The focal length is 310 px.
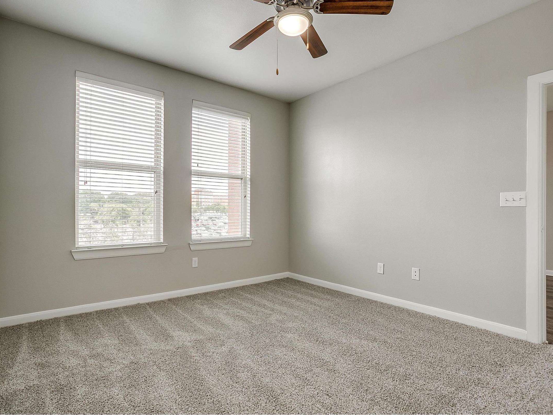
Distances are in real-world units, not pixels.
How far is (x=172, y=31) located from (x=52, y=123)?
1.35 meters

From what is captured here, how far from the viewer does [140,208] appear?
10.7 ft

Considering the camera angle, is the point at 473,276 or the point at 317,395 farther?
the point at 473,276

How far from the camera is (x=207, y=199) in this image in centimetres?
382

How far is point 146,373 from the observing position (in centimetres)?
186

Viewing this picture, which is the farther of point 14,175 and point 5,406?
point 14,175

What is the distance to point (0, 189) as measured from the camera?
2470mm

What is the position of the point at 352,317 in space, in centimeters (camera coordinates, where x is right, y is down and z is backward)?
(71, 103, -295)

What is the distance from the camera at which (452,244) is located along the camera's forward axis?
294cm

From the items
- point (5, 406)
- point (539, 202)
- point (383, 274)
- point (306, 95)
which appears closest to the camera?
point (5, 406)

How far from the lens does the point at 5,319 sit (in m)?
2.49

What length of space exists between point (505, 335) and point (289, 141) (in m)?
3.33

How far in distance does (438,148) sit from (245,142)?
7.59 feet

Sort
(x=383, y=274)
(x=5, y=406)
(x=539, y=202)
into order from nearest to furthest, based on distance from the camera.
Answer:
1. (x=5, y=406)
2. (x=539, y=202)
3. (x=383, y=274)

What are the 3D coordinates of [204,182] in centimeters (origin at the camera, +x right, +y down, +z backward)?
(-89, -31, -380)

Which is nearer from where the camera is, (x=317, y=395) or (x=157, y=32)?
(x=317, y=395)

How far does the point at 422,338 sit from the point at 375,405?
1.07 metres

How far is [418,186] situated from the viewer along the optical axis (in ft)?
10.4

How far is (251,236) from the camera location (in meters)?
4.24

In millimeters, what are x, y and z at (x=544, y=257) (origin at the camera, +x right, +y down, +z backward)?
(2060, 383, -2492)

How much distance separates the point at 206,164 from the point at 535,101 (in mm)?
3143

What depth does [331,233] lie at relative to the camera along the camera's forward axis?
4034 millimetres

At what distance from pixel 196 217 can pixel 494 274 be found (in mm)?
2993
